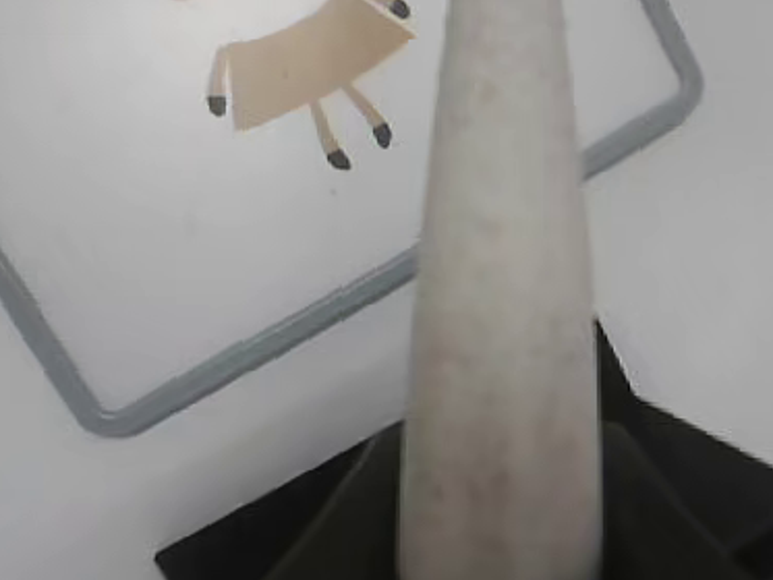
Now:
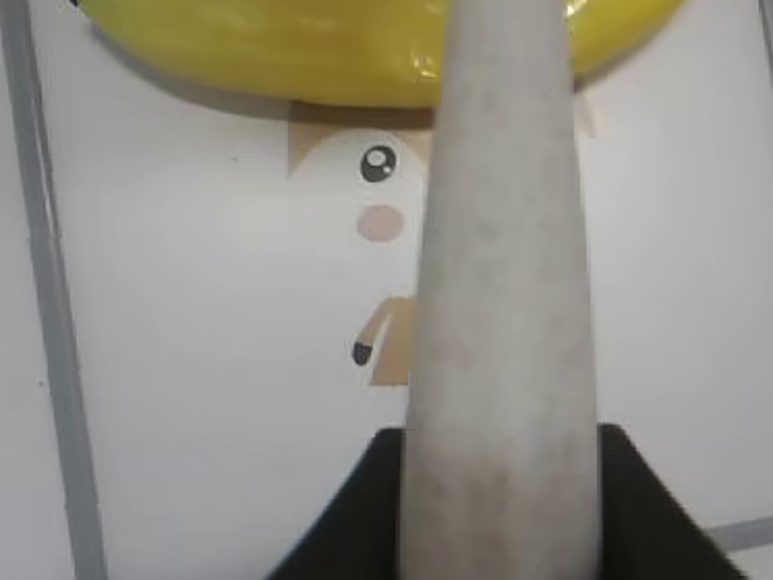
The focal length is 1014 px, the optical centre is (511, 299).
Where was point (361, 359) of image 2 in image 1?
[218, 110]
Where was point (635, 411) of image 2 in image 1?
hidden
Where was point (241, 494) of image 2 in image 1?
[161, 262]
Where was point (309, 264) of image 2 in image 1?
[135, 40]
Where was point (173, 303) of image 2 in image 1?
[27, 118]
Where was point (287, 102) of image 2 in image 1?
out of view
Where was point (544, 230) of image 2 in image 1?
moved
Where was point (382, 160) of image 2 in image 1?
out of view
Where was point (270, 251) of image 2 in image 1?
[94, 41]
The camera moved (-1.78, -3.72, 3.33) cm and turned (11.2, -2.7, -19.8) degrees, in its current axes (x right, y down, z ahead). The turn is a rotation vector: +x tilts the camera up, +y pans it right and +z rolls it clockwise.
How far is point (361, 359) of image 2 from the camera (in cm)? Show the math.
Same point in image 1: (218, 110)
Lens distortion: small
With the camera's turn undone = (218, 110) rotated by (-11.2, 2.7, 19.8) degrees = (320, 231)
Parallax in y = 231 − 359 = -128 px
Pixels from centre = 231 − 299 = -68 px
Depth = (focal length × move down − pixels from centre × move ahead) / parallax = (1014 × (-3.72) − (-68) × 3.33) / (-128) = (-3772.08 − (-226.44)) / (-128) = -3545.64 / (-128) = 27.7 cm
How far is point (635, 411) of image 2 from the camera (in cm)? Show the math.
Same point in image 1: hidden, so can't triangulate
Depth ≈ 29.1 cm
